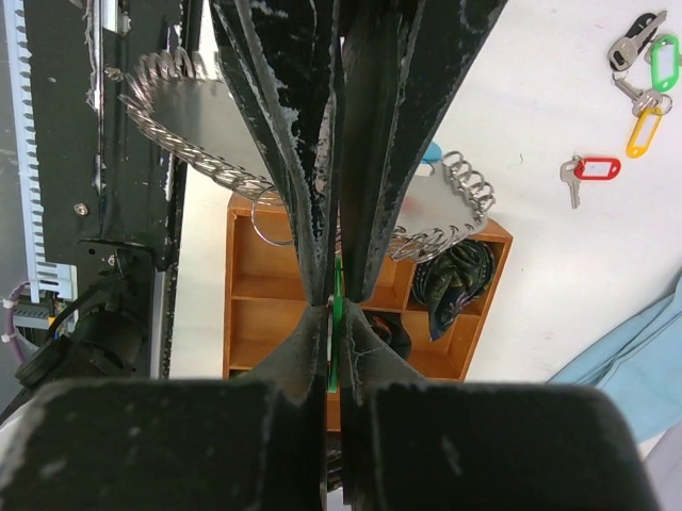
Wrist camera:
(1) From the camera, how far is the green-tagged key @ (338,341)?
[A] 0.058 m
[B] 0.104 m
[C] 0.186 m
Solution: B
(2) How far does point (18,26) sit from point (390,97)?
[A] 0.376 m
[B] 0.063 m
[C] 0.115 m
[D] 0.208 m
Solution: A
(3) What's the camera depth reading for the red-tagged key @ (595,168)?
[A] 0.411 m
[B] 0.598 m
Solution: A
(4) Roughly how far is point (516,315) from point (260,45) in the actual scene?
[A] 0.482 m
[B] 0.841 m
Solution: A
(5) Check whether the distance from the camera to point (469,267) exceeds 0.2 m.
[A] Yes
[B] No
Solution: A
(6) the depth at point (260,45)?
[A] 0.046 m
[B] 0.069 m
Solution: B
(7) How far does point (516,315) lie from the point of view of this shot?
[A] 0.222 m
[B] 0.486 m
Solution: B
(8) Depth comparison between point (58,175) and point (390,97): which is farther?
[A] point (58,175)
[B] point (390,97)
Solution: A
